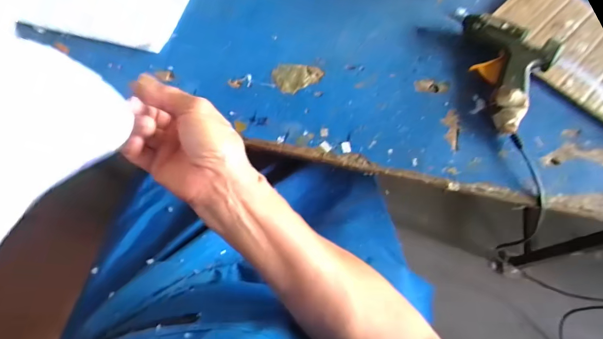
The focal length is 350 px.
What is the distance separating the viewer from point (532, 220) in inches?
34.42

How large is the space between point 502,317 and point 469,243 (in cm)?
20.7

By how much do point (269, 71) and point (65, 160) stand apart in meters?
0.250

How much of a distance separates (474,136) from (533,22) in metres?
0.190

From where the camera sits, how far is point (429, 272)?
1.134m

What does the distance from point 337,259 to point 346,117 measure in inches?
6.61

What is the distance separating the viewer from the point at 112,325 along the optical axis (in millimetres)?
326

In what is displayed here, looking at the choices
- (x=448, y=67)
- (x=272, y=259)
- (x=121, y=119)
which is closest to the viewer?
(x=121, y=119)

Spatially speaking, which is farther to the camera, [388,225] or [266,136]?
[388,225]

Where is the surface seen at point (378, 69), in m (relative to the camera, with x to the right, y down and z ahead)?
(0.093, -0.121, 0.415)

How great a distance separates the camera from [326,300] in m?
0.261

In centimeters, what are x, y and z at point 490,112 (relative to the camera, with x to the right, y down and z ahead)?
(20.9, -6.3, 37.8)

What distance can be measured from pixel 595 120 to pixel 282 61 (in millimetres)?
366

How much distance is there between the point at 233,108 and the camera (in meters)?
0.391

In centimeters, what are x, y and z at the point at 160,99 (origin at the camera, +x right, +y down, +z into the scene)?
(-10.8, -5.4, 26.7)

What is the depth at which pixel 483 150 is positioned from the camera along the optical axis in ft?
1.230

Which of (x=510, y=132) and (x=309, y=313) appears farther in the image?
(x=510, y=132)

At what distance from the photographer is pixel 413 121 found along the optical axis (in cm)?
38.6

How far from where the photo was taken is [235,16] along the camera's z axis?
1.457 feet

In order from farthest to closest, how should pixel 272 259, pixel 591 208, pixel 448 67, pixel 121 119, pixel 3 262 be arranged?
pixel 3 262 > pixel 448 67 > pixel 591 208 > pixel 272 259 > pixel 121 119

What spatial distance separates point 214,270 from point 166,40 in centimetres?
28.3

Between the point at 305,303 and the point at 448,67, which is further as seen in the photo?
the point at 448,67

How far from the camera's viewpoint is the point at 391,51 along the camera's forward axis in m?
0.426
